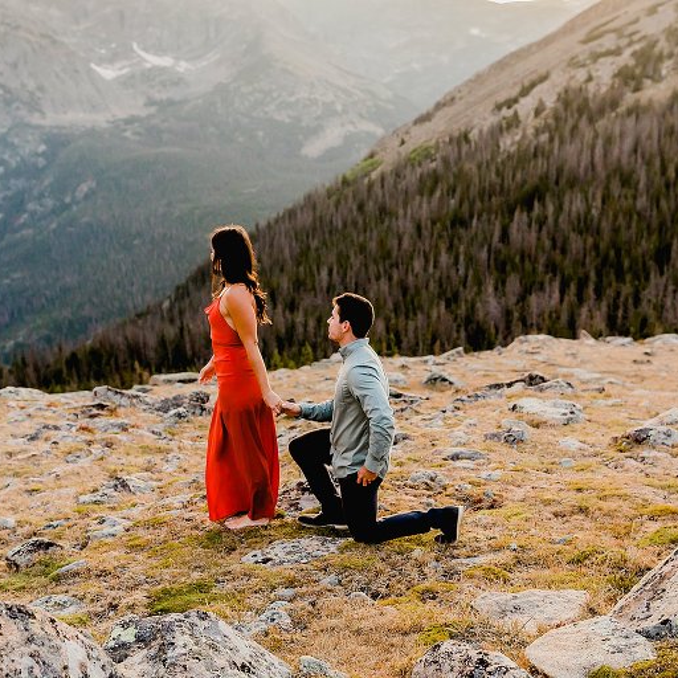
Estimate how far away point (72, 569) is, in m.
5.668
